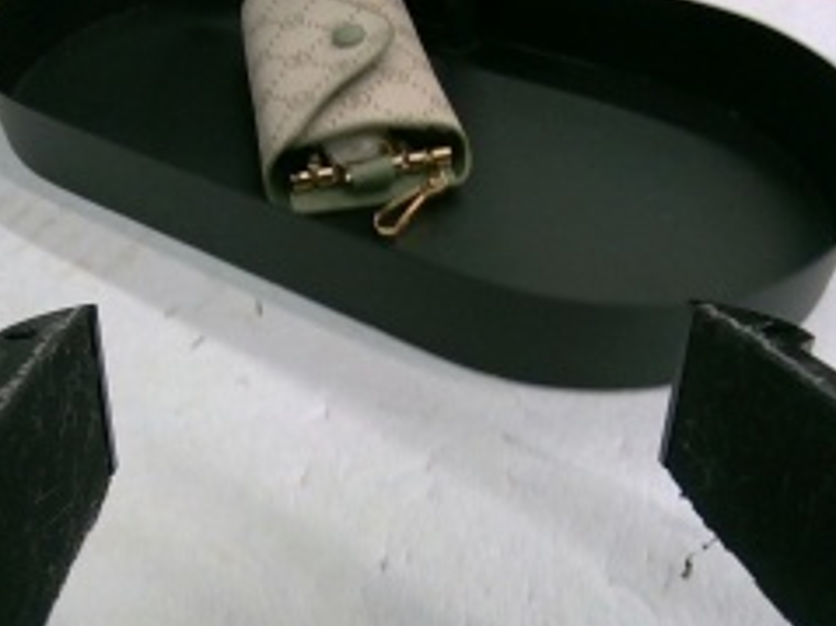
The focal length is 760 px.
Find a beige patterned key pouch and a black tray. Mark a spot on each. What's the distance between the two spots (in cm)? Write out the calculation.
Beige patterned key pouch: pixel (362, 141), depth: about 22.3 cm
Black tray: pixel (680, 141), depth: about 24.7 cm
Offset in the image plane: about 10.5 cm
Depth offset = 24.7 - 22.3 = 2.4 cm
Straight-line distance = sqrt(offset in the image plane^2 + depth offset^2) = sqrt(10.5^2 + 2.4^2) = 10.8 cm
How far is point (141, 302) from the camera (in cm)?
21.3
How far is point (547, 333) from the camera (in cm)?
17.3
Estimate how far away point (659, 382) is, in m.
0.184
